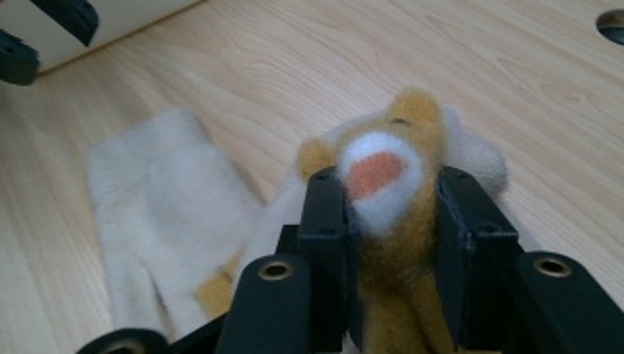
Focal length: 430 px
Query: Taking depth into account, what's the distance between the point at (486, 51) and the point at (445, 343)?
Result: 11 inches
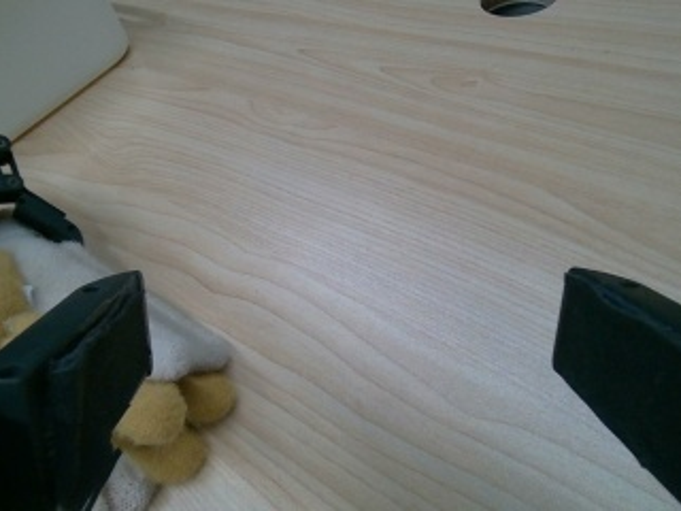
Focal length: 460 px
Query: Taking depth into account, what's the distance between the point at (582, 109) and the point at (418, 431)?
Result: 8 inches
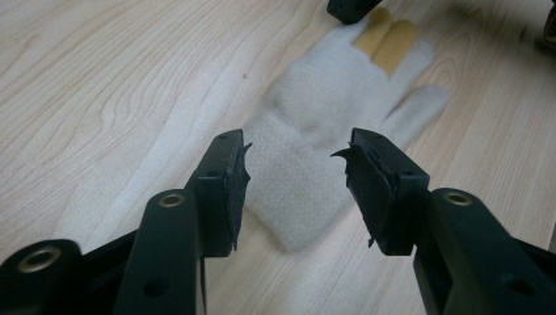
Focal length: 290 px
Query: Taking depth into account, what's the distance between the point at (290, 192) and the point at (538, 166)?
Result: 8 inches
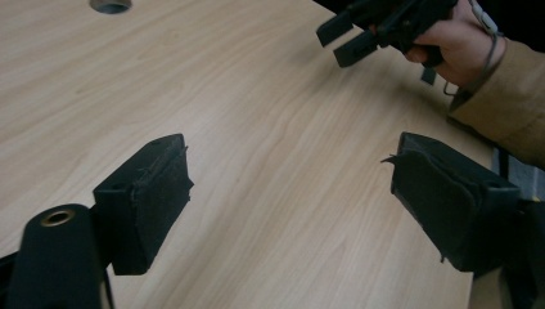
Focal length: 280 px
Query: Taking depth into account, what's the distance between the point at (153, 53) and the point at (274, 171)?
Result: 8 inches
